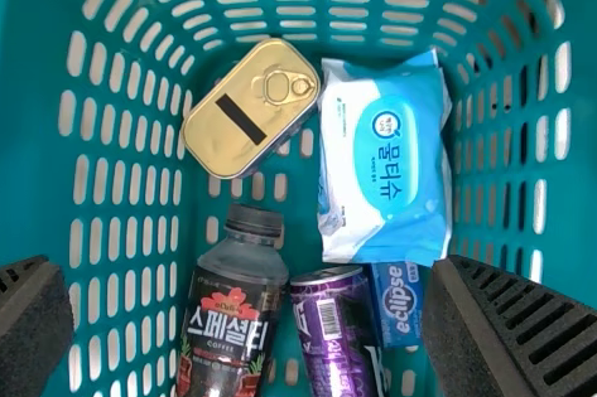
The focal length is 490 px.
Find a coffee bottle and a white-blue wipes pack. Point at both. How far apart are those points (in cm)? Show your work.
Coffee bottle: pixel (225, 340), depth: about 32.9 cm
White-blue wipes pack: pixel (385, 159), depth: about 33.0 cm
Gap in the image plane: about 16.2 cm
Depth gap = 33.0 - 32.9 = 0.1 cm
Distance = sqrt(gap in the image plane^2 + depth gap^2) = sqrt(16.2^2 + 0.1^2) = 16.2 cm
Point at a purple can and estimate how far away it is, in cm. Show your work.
Position in the image: (345, 378)
Edge pixels: (312, 388), (383, 375)
Size in the image = sqrt((383 - 312)^2 + (388 - 375)^2) = 72 px
Physical size: about 5.0 cm
Distance from the camera = focal length * physical size / size in the image = 490 * 5.0 / 72 = 34.0 cm
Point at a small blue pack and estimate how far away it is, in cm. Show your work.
Position in the image: (395, 303)
Edge pixels: (397, 262), (397, 347)
Size in the image = 347 - 262 = 85 px
Physical size: about 6.3 cm
Distance from the camera = focal length * physical size / size in the image = 490 * 6.3 / 85 = 36.3 cm
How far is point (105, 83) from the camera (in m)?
0.270
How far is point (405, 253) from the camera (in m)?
0.347
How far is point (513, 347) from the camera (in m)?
0.084
